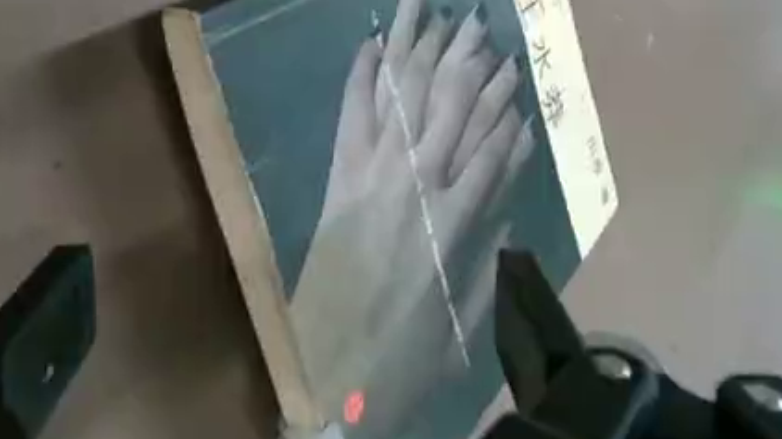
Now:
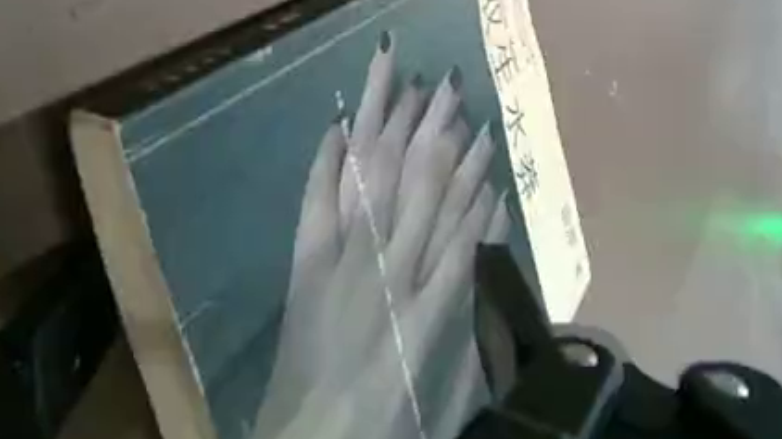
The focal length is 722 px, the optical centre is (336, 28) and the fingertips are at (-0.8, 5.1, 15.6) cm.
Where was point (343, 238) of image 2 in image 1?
[379, 130]
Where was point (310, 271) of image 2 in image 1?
[350, 151]
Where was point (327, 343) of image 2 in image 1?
[365, 212]
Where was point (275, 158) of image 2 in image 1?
[320, 58]
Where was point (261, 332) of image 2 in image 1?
[310, 192]
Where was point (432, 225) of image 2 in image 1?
[460, 133]
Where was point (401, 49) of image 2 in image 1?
out of view
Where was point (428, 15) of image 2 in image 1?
out of view
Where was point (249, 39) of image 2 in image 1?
out of view
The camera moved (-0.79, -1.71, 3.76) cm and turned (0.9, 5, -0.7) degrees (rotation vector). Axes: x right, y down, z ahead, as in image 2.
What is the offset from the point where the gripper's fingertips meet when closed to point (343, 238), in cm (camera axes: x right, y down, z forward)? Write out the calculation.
Same point in image 1: (379, 130)
Lens distortion: small
With the camera's turn undone = (379, 130) rotated by (-0.9, -5, 0.7) degrees = (315, 142)
Disparity in y = 142 − 238 = -96 px
Pixels from centre = 142 − 28 = 114 px
Depth = (focal length × move down − pixels from centre × move ahead) / disparity = (722 × (-1.71) − 114 × 3.76) / (-96) = (-1234.62 − 428.64) / (-96) = -1663.26 / (-96) = 17.3 cm
Right of the camera = (x − centre x) × depth / focal length = (343 − 336) × 17.3 / 722 = 0.2 cm
Down from the camera = (y − centre y) × depth / focal length = (238 − 28) × 17.3 / 722 = 5.0 cm
From the fingertips = (right, down, depth) − fingertips = (0.2, 5.0, 17.3) − (-0.8, 5.1, 15.6) = (1.0, -0.1, 1.7) cm
Is that point where the fingertips would close? no
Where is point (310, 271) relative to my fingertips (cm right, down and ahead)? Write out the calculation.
Same point in image 1: (350, 151)
Lens distortion: small
With the camera's turn undone = (350, 151) rotated by (-0.9, -5, 0.7) degrees = (285, 163)
Disparity in y = 163 − 271 = -108 px
Pixels from centre = 163 − 28 = 135 px
Depth = (focal length × move down − pixels from centre × move ahead) / disparity = (722 × (-1.71) − 135 × 3.76) / (-108) = (-1234.62 − 507.6) / (-108) = -1742.22 / (-108) = 16.1 cm
Right of the camera = (x − centre x) × depth / focal length = (310 − 336) × 16.1 / 722 = -0.6 cm
Down from the camera = (y − centre y) × depth / focal length = (271 − 28) × 16.1 / 722 = 5.4 cm
From the fingertips = (right, down, depth) − fingertips = (-0.6, 5.4, 16.1) − (-0.8, 5.1, 15.6) = (0.2, 0.3, 0.5) cm
Is that point where the fingertips would close? yes
